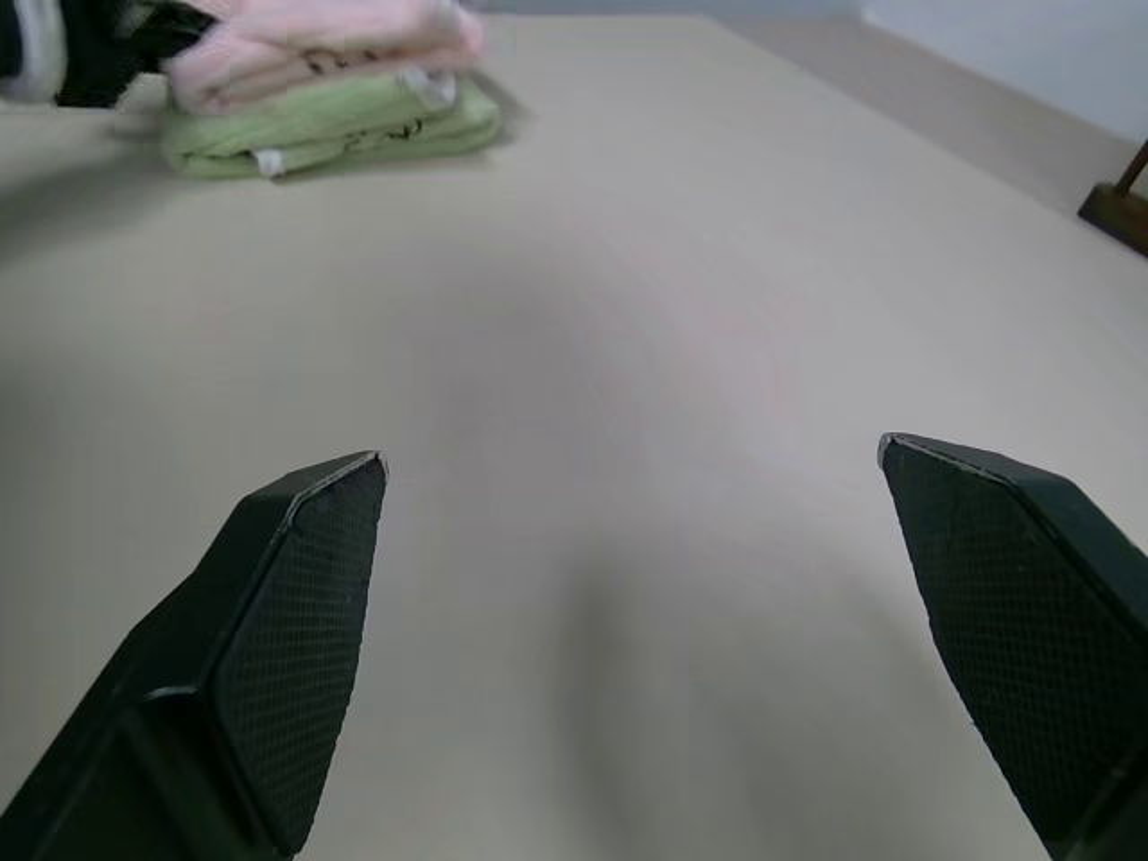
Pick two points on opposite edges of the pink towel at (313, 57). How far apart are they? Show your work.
Actual size ~ 15.8 cm
Edges: (174, 57), (476, 57)
Size in the image = 476 - 174 = 302 px
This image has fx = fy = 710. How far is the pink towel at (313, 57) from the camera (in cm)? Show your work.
Distance = focal length * actual size / size in the image = 710 * 15.8 / 302 = 37.1 cm
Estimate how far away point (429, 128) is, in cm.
39.9
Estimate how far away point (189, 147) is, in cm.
35.9
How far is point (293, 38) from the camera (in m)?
0.37
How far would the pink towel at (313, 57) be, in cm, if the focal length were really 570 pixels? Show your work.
Distance = focal length * actual size / size in the image = 570 * 15.8 / 302 = 29.8 cm
